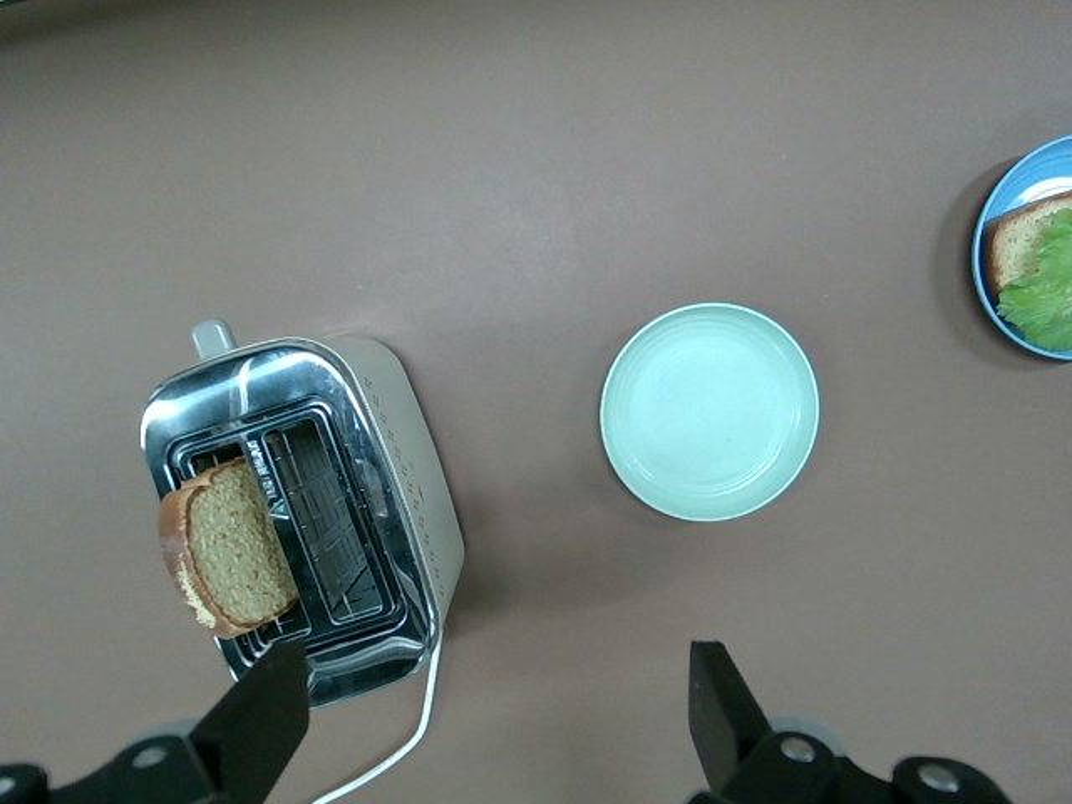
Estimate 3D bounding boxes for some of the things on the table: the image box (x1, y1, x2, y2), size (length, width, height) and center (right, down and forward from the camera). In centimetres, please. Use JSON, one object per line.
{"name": "mint green plate", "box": [600, 303, 819, 521], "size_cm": [19.5, 19.3, 1.5], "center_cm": [16.0, 1.0, 59.7]}

